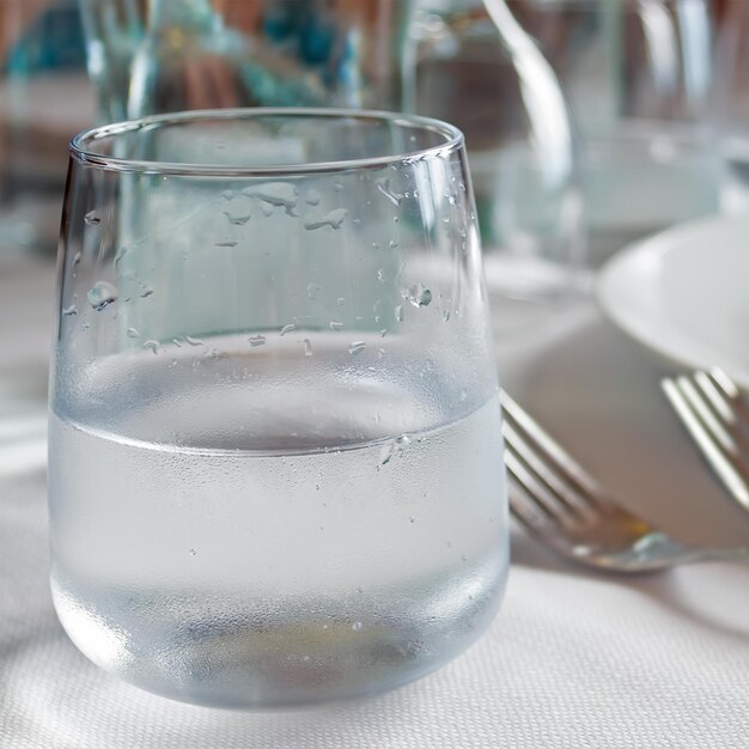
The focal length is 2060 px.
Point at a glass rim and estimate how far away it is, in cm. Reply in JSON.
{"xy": [262, 171], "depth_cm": 35.1}
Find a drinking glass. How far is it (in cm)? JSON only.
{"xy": [274, 406], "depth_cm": 38.1}
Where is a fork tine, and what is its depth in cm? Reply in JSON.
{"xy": [553, 452], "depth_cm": 48.4}
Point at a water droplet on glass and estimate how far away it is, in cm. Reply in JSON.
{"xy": [275, 195], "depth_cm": 35.9}
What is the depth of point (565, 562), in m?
0.446
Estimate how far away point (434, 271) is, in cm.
37.6
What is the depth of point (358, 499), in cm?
36.5
